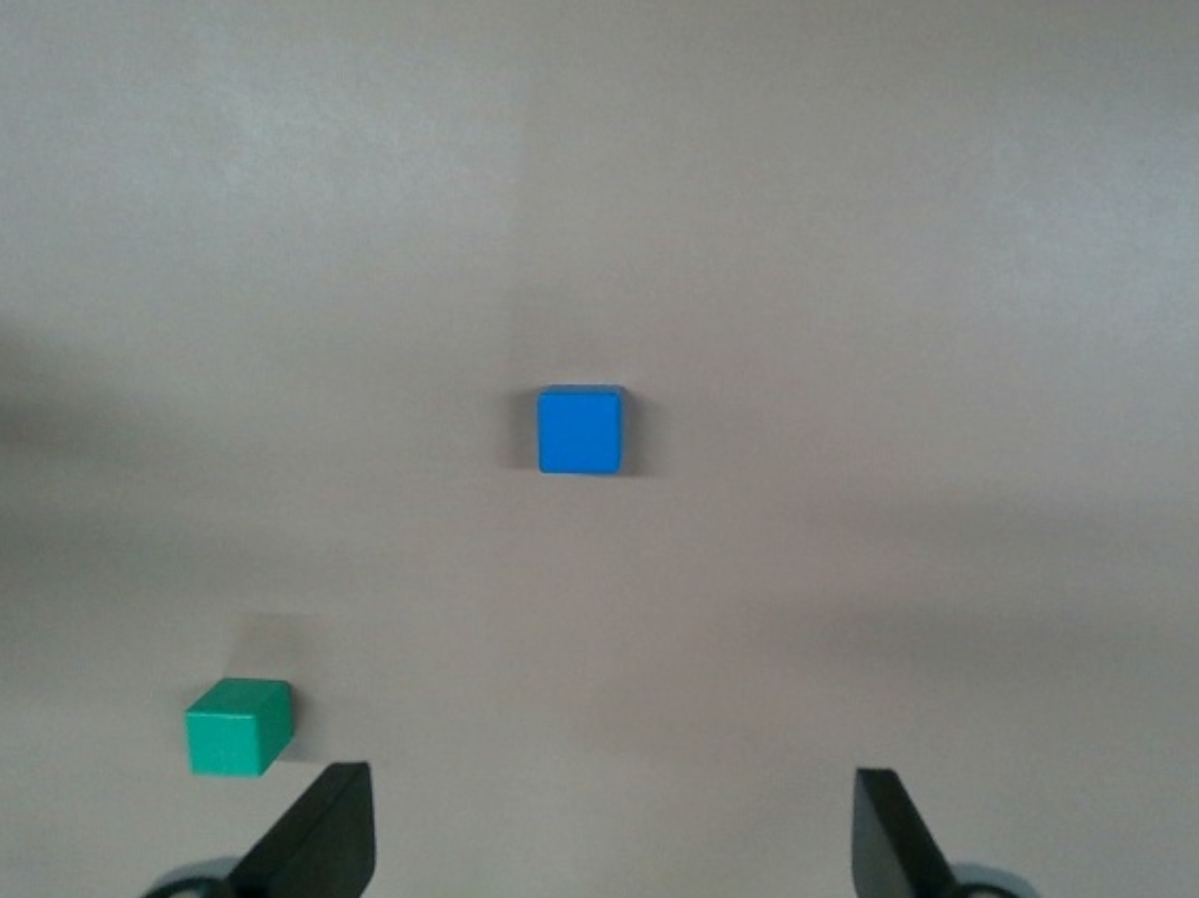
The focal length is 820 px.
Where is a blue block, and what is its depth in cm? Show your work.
Location: (578, 415)
Opposite edges: (580, 385), (580, 474)
Apparent size = 474 − 385 = 89 px
Physical size ≈ 5.4 cm
Distance from the camera = focal length × physical size / apparent size = 820 × 5.4 / 89 = 49.8 cm
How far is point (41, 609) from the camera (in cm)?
58.0
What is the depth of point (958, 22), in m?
0.489
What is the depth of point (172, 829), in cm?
62.6
